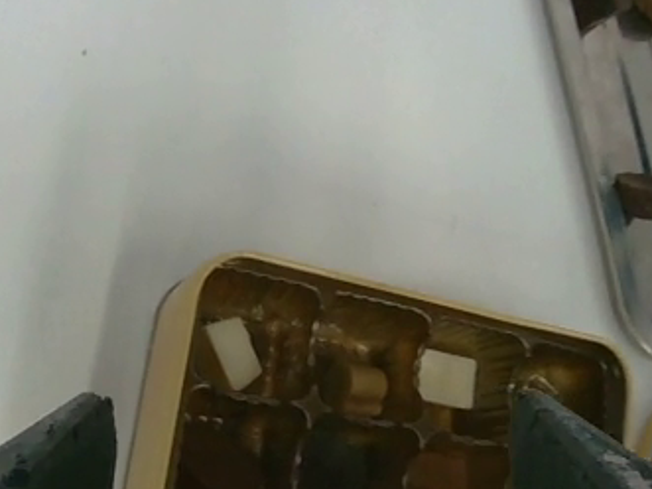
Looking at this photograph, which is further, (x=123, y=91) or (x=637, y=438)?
(x=637, y=438)

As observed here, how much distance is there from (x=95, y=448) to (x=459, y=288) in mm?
266

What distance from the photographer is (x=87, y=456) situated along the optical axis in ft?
0.417

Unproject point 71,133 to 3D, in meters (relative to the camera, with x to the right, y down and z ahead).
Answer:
(-0.097, -0.042, 0.328)

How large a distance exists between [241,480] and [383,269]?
11.5 cm

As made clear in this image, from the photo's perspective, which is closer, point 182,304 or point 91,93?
point 182,304

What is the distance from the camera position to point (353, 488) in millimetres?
305

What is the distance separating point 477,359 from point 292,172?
108 mm

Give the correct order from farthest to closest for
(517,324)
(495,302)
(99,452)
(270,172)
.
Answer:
(495,302)
(270,172)
(517,324)
(99,452)

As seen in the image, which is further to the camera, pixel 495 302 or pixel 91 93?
pixel 495 302

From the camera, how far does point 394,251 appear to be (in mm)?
371

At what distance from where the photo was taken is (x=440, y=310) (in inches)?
12.34

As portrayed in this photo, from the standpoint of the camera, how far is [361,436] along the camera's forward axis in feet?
1.015

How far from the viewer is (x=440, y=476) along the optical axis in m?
0.319

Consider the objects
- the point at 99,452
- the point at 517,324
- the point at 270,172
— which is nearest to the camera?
the point at 99,452

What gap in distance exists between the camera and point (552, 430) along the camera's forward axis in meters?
0.121

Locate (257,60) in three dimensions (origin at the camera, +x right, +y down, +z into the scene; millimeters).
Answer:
(-29, -77, 363)

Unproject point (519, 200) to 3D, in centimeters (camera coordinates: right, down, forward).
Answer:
(9.0, -2.0, 40.0)

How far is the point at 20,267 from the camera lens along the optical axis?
0.310 m

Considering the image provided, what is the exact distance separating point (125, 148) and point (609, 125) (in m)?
0.239

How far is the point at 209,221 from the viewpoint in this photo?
34.1cm

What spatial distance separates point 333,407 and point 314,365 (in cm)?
1.7

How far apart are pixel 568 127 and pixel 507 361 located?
0.140 metres
